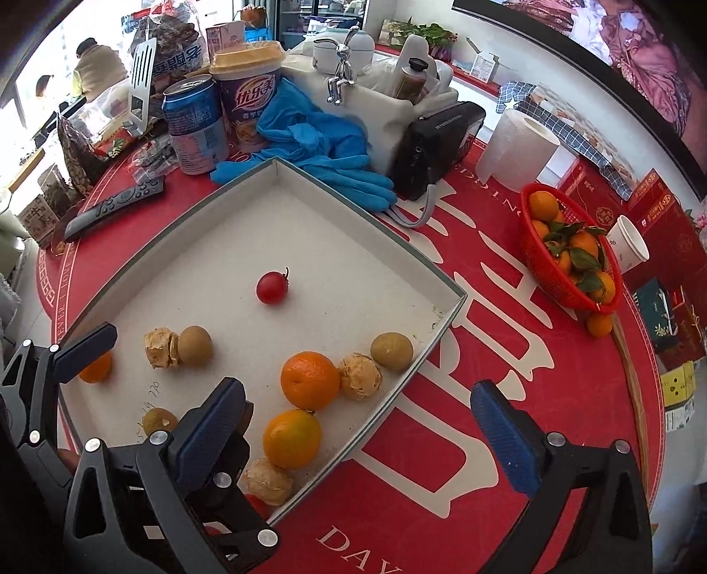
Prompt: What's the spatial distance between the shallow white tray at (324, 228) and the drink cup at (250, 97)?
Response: Roughly 0.166 m in a straight line.

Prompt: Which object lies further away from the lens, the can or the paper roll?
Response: Looks like the paper roll.

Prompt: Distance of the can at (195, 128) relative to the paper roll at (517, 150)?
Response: My estimate is 0.357 m.

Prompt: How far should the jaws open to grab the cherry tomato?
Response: 0.023 m wide.

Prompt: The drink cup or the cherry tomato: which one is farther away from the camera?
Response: The drink cup is the farther one.

